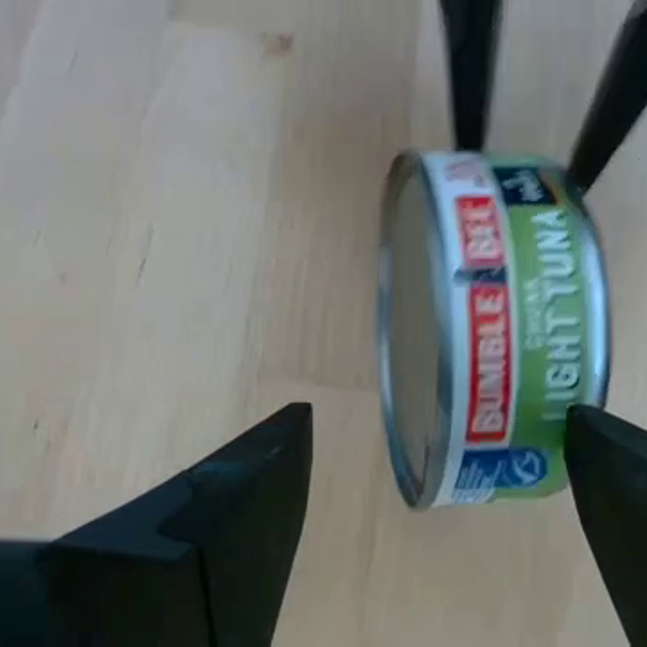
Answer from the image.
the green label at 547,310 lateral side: right
